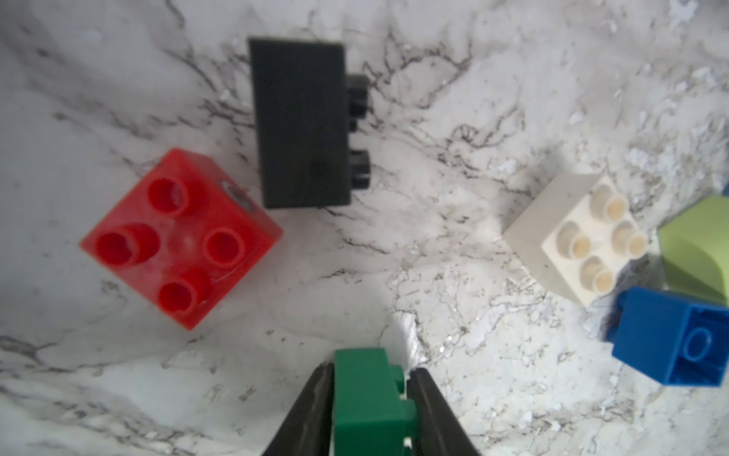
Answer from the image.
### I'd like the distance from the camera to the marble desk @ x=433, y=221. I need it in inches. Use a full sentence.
The camera's distance to the marble desk @ x=433, y=221 comes out to 3.9in.

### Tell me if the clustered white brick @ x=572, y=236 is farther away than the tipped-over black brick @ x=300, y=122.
Yes

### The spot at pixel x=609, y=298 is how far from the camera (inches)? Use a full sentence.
The depth of the spot at pixel x=609, y=298 is 4.7in.

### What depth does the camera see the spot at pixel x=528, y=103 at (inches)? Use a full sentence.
The range from the camera to the spot at pixel x=528, y=103 is 3.9in.

